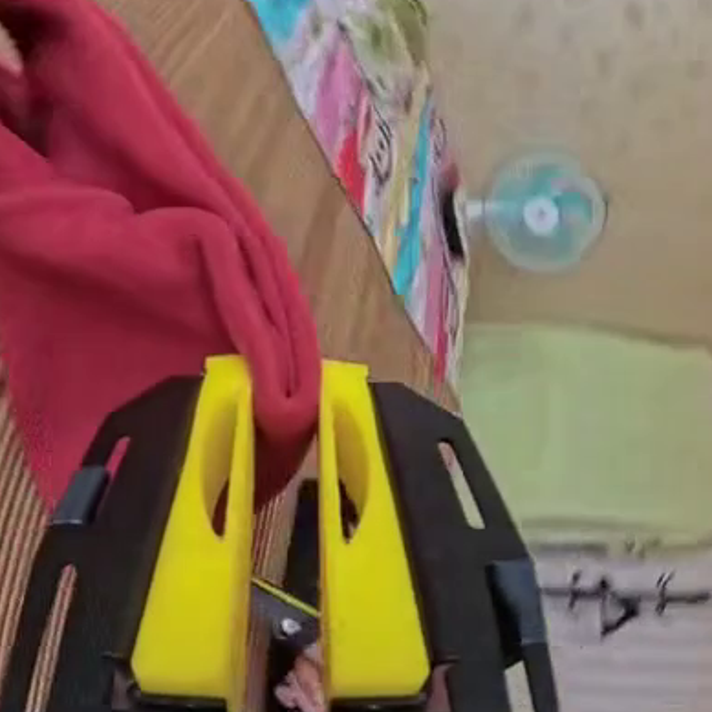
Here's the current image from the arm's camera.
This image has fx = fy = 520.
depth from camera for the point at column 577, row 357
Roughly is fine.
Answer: roughly 243 cm
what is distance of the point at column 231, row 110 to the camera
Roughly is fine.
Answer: roughly 52 cm
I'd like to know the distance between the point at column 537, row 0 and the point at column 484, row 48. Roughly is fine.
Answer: roughly 21 cm
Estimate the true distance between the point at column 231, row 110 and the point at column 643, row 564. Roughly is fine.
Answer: roughly 273 cm
